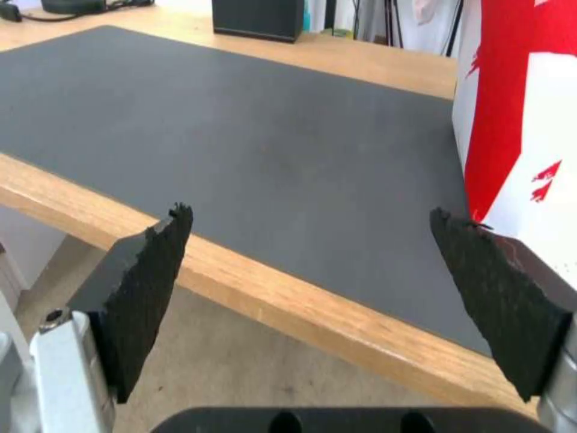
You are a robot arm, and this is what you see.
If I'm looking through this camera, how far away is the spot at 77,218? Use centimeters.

It's about 27.4 cm away.

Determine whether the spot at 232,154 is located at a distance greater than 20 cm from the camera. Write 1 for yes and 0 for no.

1

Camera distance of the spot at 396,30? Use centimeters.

243.3 cm or so.

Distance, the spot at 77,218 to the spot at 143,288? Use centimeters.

approx 23.9 cm

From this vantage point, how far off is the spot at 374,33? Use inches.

105.3 in, roughly.

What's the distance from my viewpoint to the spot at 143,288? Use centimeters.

About 9.0 cm from the camera.

